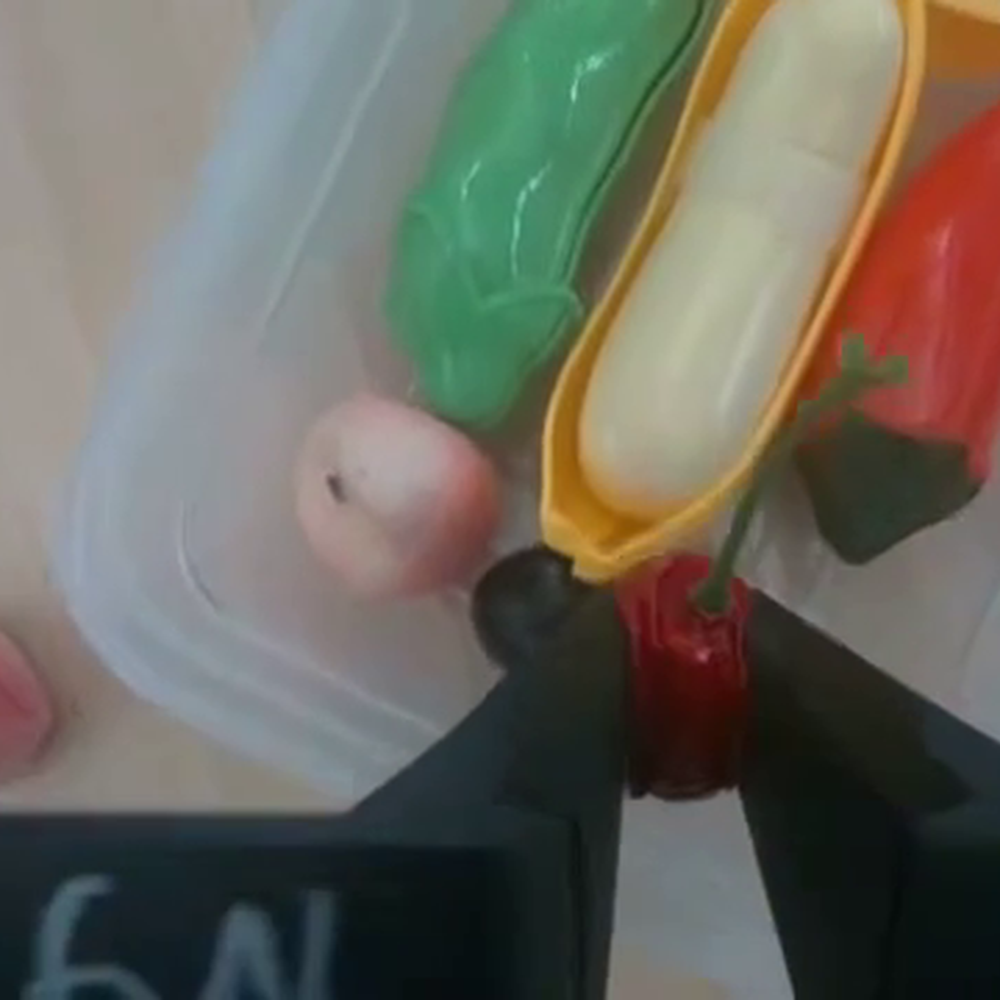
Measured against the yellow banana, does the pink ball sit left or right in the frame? Left.
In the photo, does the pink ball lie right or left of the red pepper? Left.
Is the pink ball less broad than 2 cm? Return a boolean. False
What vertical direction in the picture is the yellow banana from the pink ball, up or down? Up.
